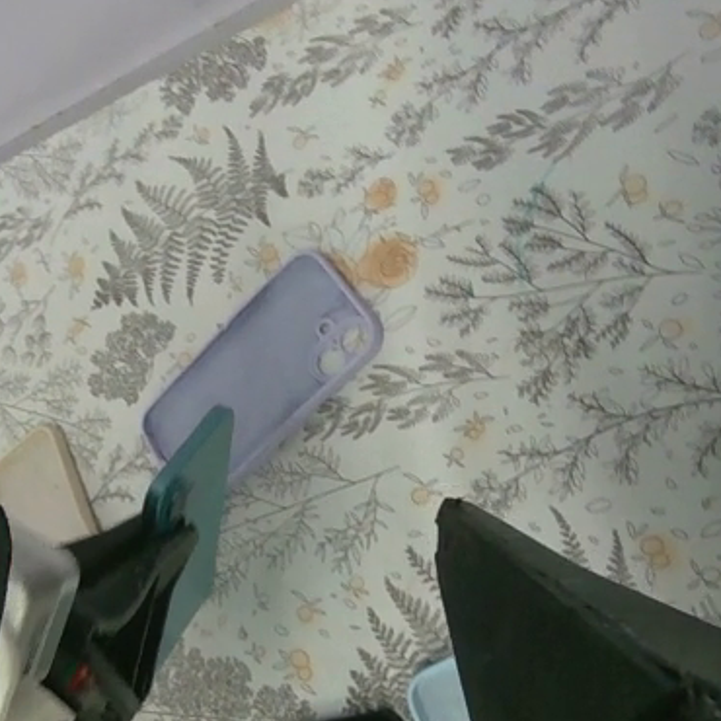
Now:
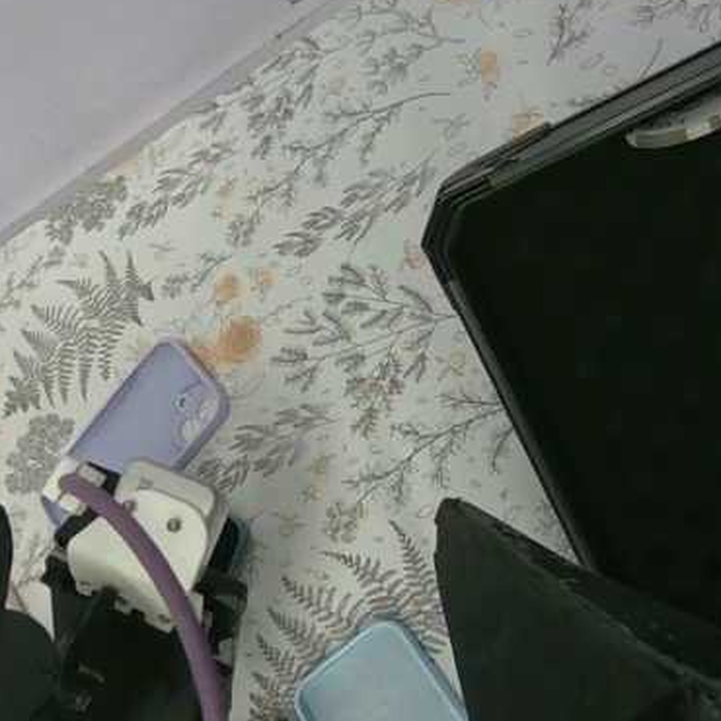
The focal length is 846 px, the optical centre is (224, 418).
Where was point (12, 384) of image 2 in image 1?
[106, 271]
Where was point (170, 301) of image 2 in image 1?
[307, 200]
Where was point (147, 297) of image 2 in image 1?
[278, 191]
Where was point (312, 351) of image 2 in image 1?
[480, 288]
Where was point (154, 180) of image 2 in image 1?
[302, 47]
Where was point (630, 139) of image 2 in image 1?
out of view
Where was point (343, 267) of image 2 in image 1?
[535, 190]
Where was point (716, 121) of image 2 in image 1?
out of view
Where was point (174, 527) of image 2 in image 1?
moved
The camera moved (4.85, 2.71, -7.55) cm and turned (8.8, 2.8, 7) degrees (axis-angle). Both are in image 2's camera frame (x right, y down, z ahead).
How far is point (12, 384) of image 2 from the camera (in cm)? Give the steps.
In image 1: (106, 271)
Lens distortion: small
With the camera's turn undone = (106, 271) rotated by (-8.8, -2.8, -7) degrees = (56, 419)
Disparity in x = 56 - 12 = 44 px
Pixels from centre = 56 - 224 = -168 px
Depth = (focal length * move right - pixels from centre * move ahead) / disparity = (846 * 4.85 - (-168) * (-7.55)) / 44 = (4103.1 - 1268.4) / 44 = 2834.7 / 44 = 64.4 cm
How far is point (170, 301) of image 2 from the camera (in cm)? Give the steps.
In image 1: (307, 200)
Lens distortion: small
With the camera's turn undone = (307, 200) rotated by (-8.8, -2.8, -7) degrees = (245, 329)
Disparity in x = 245 - 170 = 75 px
Pixels from centre = 245 - 224 = 21 px
Depth = (focal length * move right - pixels from centre * move ahead) / disparity = (846 * 4.85 - 21 * (-7.55)) / 75 = (4103.1 - (-158.55)) / 75 = 4261.65 / 75 = 56.8 cm
